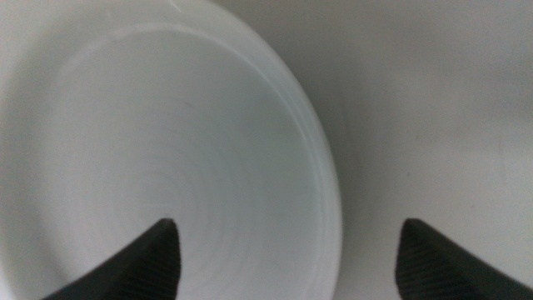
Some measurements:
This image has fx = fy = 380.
In image space, the end effector points at the white bowl at <161, 126> after moving up.
The side of the gripper that the white bowl at <161, 126> is on is the left.
The approach depth from the fingertips to the white bowl at <161, 126> is about eight centimetres.
